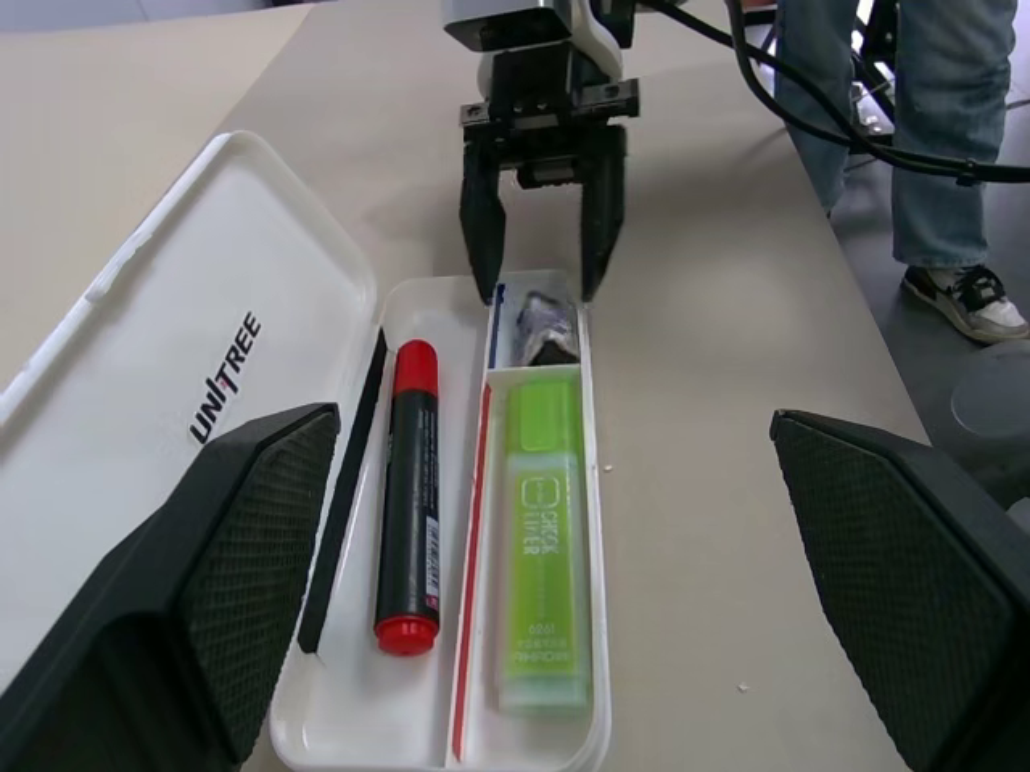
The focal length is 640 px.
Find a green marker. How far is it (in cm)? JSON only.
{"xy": [544, 644], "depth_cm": 18.9}
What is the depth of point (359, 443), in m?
0.255
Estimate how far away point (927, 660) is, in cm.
6.6
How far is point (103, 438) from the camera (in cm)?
16.9
